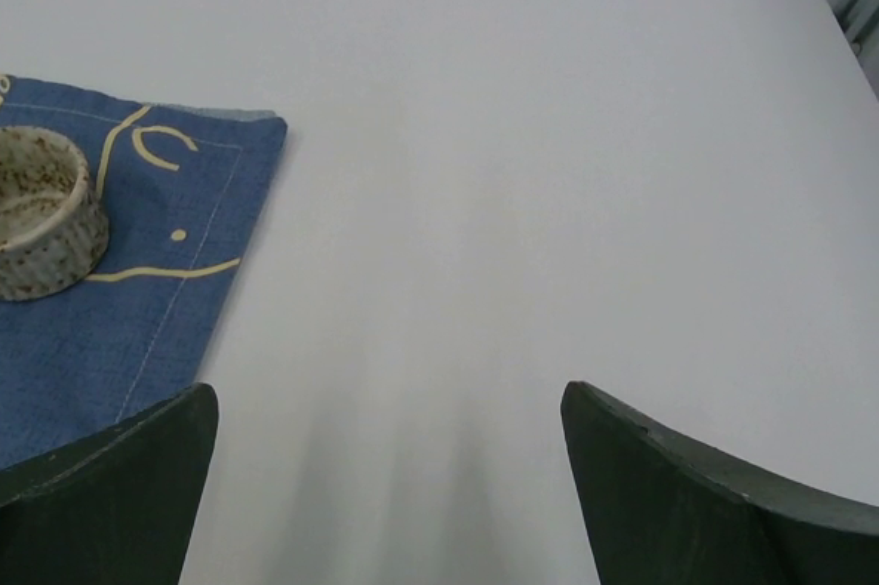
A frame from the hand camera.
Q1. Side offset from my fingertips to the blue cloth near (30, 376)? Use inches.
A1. 5.6 inches to the left

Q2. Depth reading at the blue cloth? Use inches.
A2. 8.9 inches

